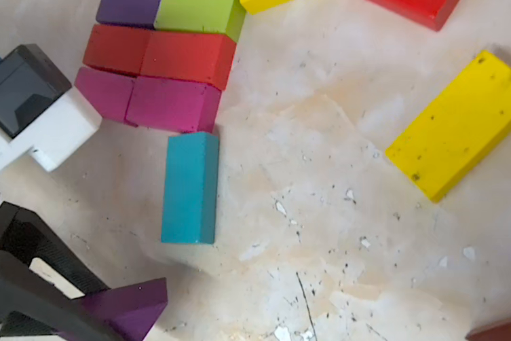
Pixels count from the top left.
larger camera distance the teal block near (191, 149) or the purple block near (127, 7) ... The purple block
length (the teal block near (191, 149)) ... 6.2 cm
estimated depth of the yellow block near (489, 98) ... 20.4 cm
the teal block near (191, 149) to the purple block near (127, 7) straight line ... 12.6 cm
